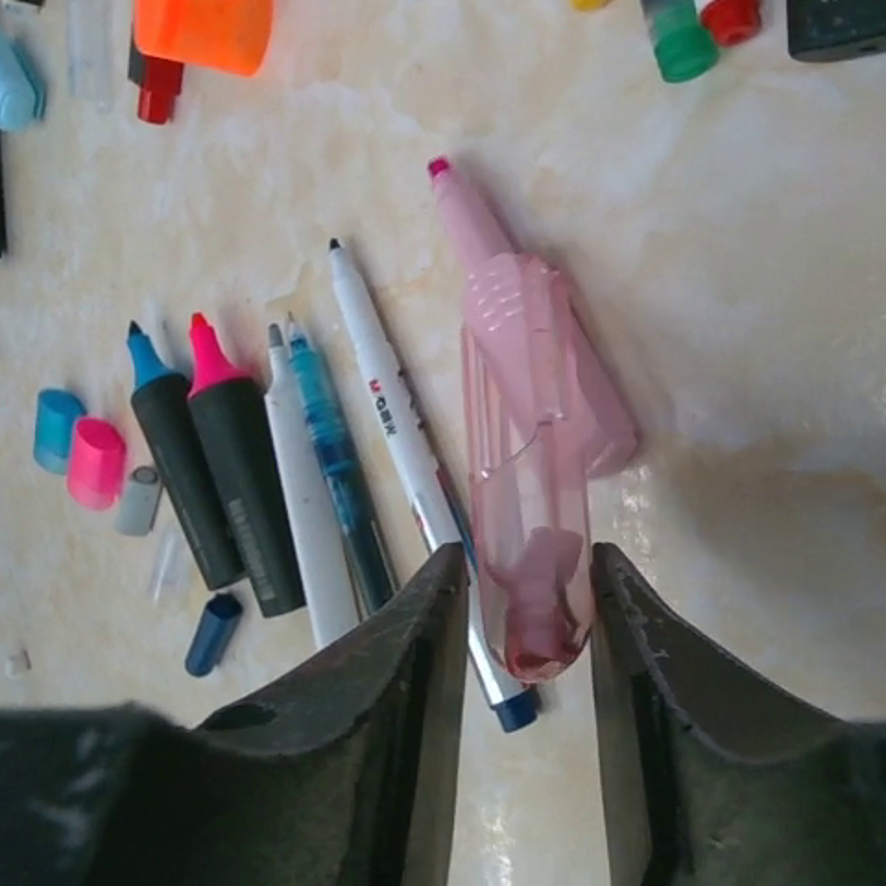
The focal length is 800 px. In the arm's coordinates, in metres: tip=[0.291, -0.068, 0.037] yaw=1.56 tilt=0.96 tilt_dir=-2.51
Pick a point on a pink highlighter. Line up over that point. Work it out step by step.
Pink highlighter: pixel (554, 438)
Spot straight below the gripper: (616, 531)
Error right in the picture ≈ 0.004 m
Error up in the picture ≈ 0.023 m
Picture right, in the arm's axes = (cos(yaw), sin(yaw)) = (cos(1.56), sin(1.56)) = (0.011, 1.000)
Picture up, in the arm's axes = (-sin(yaw), cos(yaw)) = (-1.000, 0.011)
Move = error right × picture right + error up × picture up = 0.004 × (0.011, 1.000) + 0.023 × (-1.000, 0.011) = (-0.023, 0.004) m
New position = tip + move = (0.291, -0.068) + (-0.023, 0.004) = (0.268, -0.064) m
Length of the move = √((-0.023)² + 0.004²) = 0.023 m
Lined up before moving (within 0.02 m)? 0.023 ≥ 0.02, so no
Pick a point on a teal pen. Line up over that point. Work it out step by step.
Teal pen: pixel (325, 423)
Spot straight below the gripper: (616, 531)
Error right in the picture ≈ -0.094 m
Error up in the picture ≈ 0.015 m
Picture right, in the arm's axes = (cos(yaw), sin(yaw)) = (cos(1.56), sin(1.56)) = (0.011, 1.000)
Picture up, in the arm's axes = (-sin(yaw), cos(yaw)) = (-1.000, 0.011)
Move = error right × picture right + error up × picture up = -0.094 × (0.011, 1.000) + 0.015 × (-1.000, 0.011) = (-0.016, -0.094) m
New position = tip + move = (0.291, -0.068) + (-0.016, -0.094) = (0.275, -0.162) m
Length of the move = √((-0.016)² + (-0.094)²) = 0.095 m
Lined up before moving (within 0.02 m)? 0.095 ≥ 0.02, so no
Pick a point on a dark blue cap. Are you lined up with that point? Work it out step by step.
Dark blue cap: pixel (222, 610)
Spot straight below the gripper: (616, 531)
Error right in the picture ≈ -0.165 m
Error up in the picture ≈ -0.057 m
Picture right, in the arm's axes = (cos(yaw), sin(yaw)) = (cos(1.56), sin(1.56)) = (0.011, 1.000)
Picture up, in the arm's axes = (-sin(yaw), cos(yaw)) = (-1.000, 0.011)
Move = error right × picture right + error up × picture up = -0.165 × (0.011, 1.000) + (-0.057) × (-1.000, 0.011) = (0.055, -0.166) m
New position = tip + move = (0.291, -0.068) + (0.055, -0.166) = (0.346, -0.234) m
Length of the move = √(0.055² + (-0.166)²) = 0.175 m
Lined up (within 0.02 m)? 0.175 ≥ 0.02, so no
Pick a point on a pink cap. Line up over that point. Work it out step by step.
Pink cap: pixel (98, 460)
Spot straight below the gripper: (616, 531)
Error right in the picture ≈ -0.252 m
Error up in the picture ≈ -0.013 m (measured in the arm's xy plane; from this camera angle, the point appears above the landing spot)
Picture right, in the arm's axes = (cos(yaw), sin(yaw)) = (cos(1.56), sin(1.56)) = (0.011, 1.000)
Picture up, in the arm's axes = (-sin(yaw), cos(yaw)) = (-1.000, 0.011)
Move = error right × picture right + error up × picture up = -0.252 × (0.011, 1.000) + (-0.013) × (-1.000, 0.011) = (0.010, -0.252) m
New position = tip + move = (0.291, -0.068) + (0.010, -0.252) = (0.301, -0.320) m
Length of the move = √(0.010² + (-0.252)²) = 0.252 m
Lined up before moving (within 0.02 m)? 0.252 ≥ 0.02, so no
